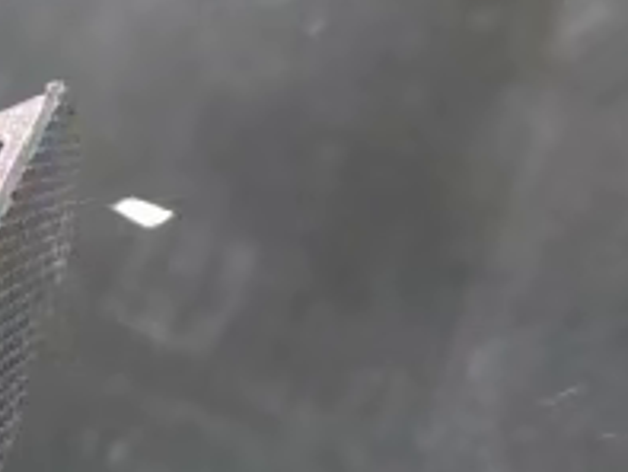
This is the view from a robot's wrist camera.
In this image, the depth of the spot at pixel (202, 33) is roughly 431 mm.
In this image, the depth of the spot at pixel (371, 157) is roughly 396 mm.
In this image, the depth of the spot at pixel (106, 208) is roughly 424 mm.
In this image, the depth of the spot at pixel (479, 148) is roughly 385 mm.
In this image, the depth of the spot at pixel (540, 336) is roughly 362 mm.
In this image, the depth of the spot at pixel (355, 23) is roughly 412 mm.
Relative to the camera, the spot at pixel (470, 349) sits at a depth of 369 mm.
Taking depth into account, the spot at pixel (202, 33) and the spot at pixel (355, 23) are 66 mm apart.
